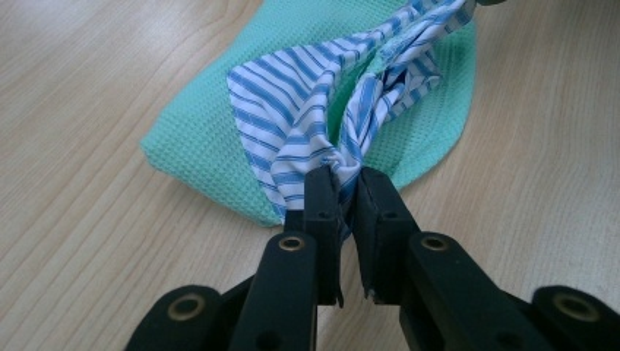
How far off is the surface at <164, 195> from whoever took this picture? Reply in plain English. The surface at <164, 195> sits 0.153 metres from the camera.
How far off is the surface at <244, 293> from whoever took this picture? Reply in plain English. The surface at <244, 293> sits 0.069 metres from the camera.
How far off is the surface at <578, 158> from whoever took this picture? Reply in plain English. The surface at <578, 158> sits 0.143 metres from the camera.
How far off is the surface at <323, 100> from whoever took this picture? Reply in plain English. The surface at <323, 100> sits 0.117 metres from the camera.
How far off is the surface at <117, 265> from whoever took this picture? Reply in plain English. The surface at <117, 265> sits 0.140 metres from the camera.
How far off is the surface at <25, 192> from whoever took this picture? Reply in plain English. The surface at <25, 192> sits 0.160 metres from the camera.
